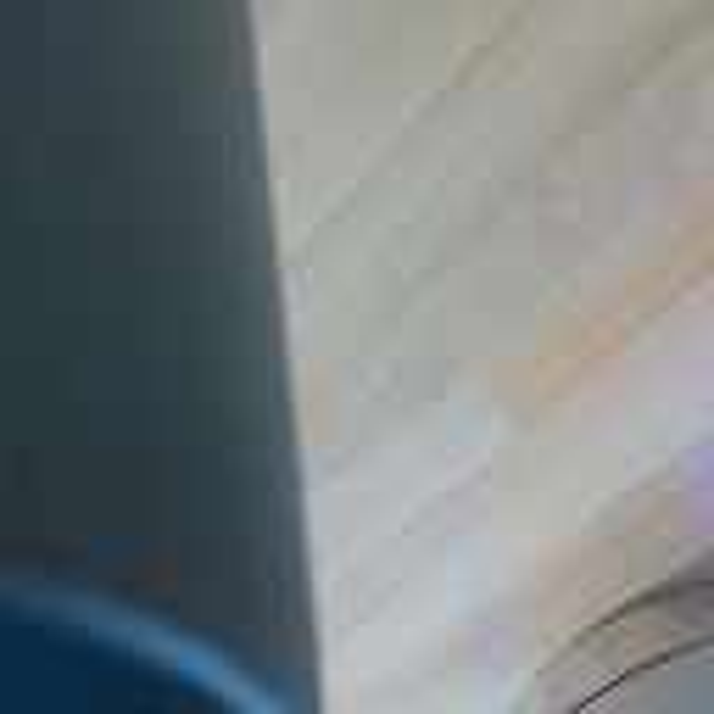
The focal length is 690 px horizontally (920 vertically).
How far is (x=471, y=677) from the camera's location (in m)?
0.331

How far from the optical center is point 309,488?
0.707 ft

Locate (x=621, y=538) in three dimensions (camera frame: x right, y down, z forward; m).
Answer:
(0.108, 0.056, 0.284)

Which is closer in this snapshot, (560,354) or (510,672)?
(560,354)

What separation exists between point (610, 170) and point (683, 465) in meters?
0.129

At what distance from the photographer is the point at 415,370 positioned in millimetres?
195

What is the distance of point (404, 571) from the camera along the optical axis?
10.19 inches

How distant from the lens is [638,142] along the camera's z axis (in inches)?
6.47

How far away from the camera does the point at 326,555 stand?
0.785 ft

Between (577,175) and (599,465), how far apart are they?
0.352 ft

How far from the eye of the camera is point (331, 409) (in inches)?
7.74

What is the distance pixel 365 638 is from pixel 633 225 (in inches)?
6.53

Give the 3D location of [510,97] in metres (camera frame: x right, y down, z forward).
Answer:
(0.033, -0.042, 0.150)

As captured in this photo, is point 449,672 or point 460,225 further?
point 449,672

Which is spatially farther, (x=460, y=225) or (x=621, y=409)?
(x=621, y=409)

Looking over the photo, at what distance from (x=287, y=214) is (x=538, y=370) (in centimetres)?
9.1

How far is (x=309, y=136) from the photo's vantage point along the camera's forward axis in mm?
146

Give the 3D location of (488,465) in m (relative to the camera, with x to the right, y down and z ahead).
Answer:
(0.044, 0.028, 0.231)

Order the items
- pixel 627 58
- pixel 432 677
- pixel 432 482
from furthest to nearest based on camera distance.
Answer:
1. pixel 432 677
2. pixel 432 482
3. pixel 627 58

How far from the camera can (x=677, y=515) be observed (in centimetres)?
28.5

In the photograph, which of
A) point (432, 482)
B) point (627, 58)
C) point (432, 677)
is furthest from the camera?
point (432, 677)

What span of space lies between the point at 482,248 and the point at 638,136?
40 mm

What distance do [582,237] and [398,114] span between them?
0.061m
